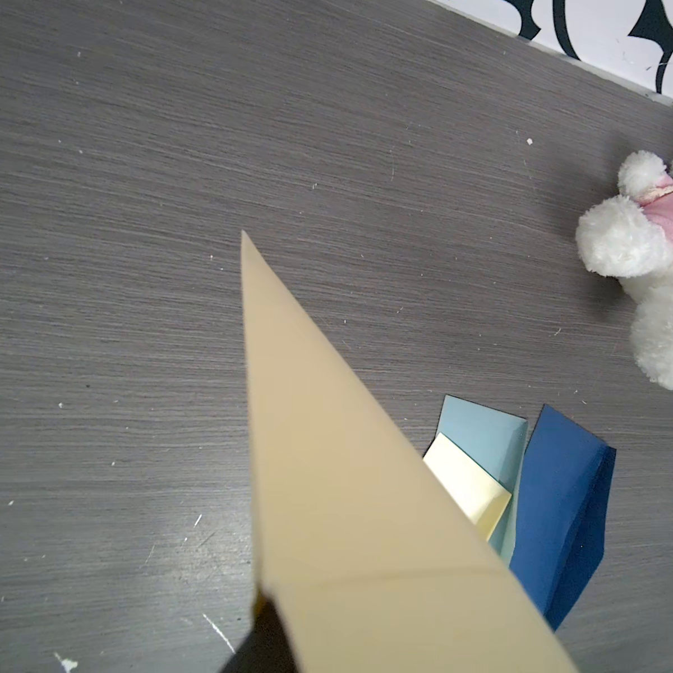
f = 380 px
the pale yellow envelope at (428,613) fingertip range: 3 cm.
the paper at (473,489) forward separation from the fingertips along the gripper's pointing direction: 22 cm.
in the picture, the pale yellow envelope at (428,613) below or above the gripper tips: Below.
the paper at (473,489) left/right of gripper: Right.
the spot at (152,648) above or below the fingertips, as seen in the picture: Below.
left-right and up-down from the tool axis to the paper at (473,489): 11 cm to the right; 24 cm down.
